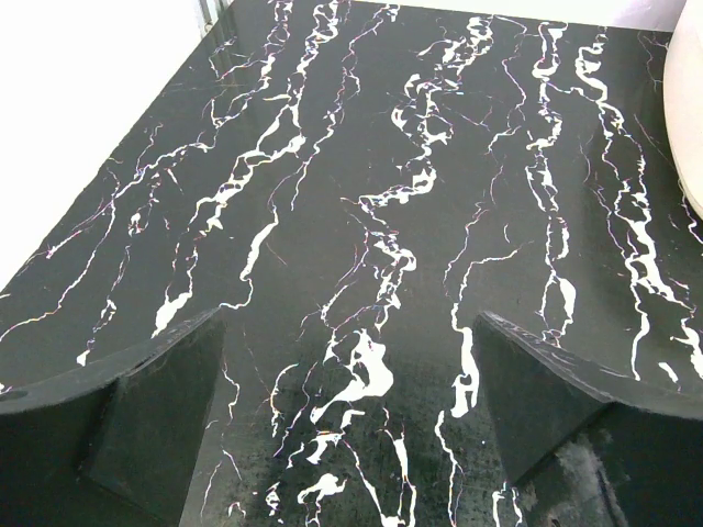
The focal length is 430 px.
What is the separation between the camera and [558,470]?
0.090 metres

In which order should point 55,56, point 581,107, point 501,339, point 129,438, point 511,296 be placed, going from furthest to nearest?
point 581,107 → point 55,56 → point 511,296 → point 501,339 → point 129,438

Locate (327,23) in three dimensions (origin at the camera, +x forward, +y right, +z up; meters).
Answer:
(0.445, -0.026, 0.256)

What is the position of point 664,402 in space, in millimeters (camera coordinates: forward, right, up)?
(73, 54, -23)

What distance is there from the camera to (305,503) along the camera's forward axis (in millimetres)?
199

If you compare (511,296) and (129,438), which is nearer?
(129,438)

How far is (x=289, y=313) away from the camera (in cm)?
25.5

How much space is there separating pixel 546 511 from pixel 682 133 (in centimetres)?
30.4

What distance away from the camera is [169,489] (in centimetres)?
10.6

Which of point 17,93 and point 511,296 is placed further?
point 17,93

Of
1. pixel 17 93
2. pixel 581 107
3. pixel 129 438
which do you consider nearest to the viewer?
pixel 129 438

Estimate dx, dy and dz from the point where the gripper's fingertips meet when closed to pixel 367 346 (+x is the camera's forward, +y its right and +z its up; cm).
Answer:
(9.4, 1.0, -2.5)

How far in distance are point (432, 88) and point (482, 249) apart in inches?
7.02

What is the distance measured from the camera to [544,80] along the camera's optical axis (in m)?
0.382

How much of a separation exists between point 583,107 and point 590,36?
11.9 centimetres

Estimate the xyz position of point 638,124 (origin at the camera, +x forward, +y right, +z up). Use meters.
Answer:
(0.346, 0.233, 0.117)

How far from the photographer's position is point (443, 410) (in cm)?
22.2

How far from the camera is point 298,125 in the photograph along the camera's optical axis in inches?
13.87

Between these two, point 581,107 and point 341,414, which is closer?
point 341,414

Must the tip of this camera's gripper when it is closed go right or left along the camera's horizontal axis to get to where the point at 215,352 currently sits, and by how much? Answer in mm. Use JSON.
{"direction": "left", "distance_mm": 43}

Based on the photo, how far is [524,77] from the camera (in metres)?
0.385

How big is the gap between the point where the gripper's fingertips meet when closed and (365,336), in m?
0.099

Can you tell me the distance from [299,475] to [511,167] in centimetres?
25.5

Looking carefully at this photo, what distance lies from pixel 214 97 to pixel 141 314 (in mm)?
216

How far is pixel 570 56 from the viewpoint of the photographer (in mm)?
403

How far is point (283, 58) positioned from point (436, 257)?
10.43 inches

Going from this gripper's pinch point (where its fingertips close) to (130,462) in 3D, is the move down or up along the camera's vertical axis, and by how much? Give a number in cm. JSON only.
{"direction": "down", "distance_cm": 2.1}
